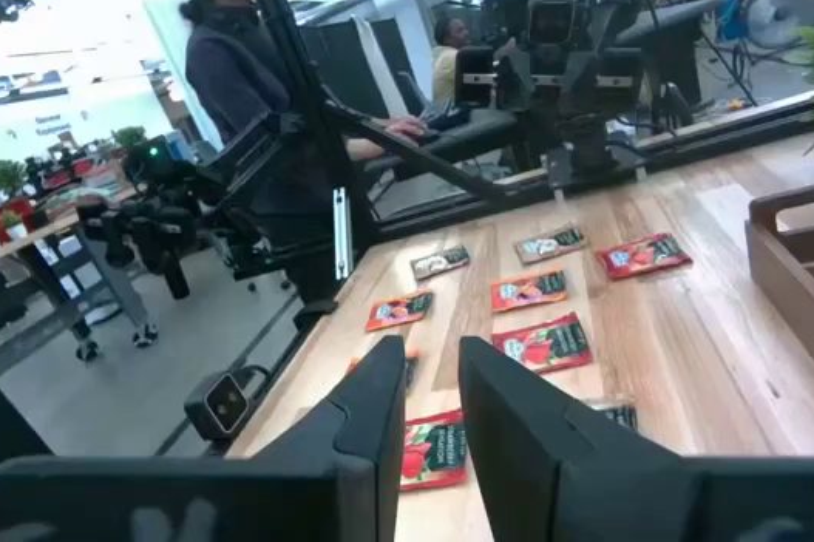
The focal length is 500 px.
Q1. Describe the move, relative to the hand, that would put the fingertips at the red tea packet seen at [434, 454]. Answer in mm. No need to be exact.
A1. Right: 25 mm, down: 188 mm, forward: 185 mm.

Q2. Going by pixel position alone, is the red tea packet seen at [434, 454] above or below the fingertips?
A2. Below.

